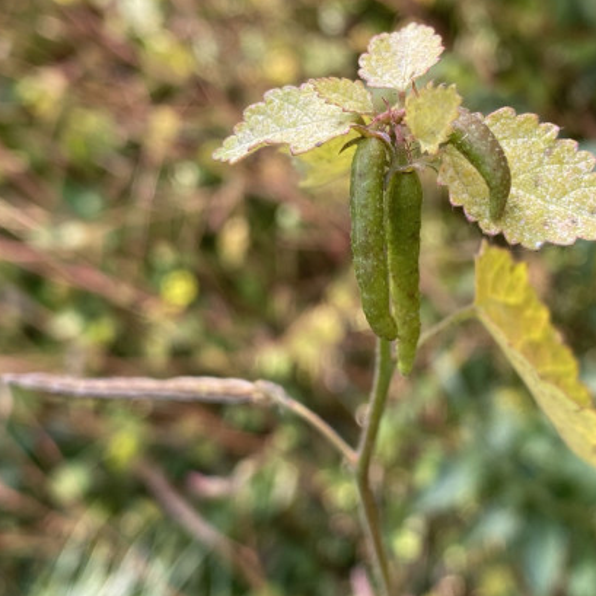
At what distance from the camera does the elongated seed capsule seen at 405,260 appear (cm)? 12.8
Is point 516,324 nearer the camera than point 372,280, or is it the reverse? point 372,280
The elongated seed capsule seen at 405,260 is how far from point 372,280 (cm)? 0.5
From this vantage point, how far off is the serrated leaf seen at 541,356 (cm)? 15.6
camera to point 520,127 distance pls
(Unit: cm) 13.6
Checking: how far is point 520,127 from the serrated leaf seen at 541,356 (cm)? 3.7
